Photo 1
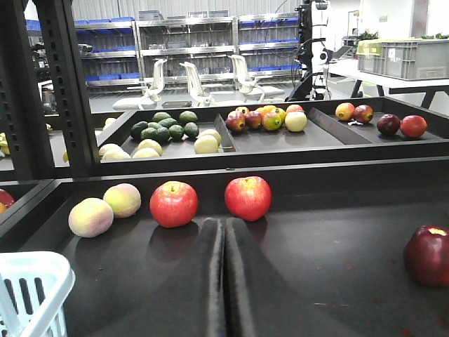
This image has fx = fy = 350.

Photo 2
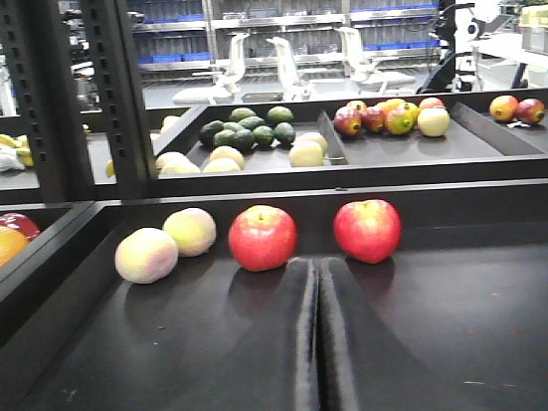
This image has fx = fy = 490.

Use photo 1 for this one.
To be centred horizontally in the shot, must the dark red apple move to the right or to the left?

left

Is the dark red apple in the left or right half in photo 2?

right

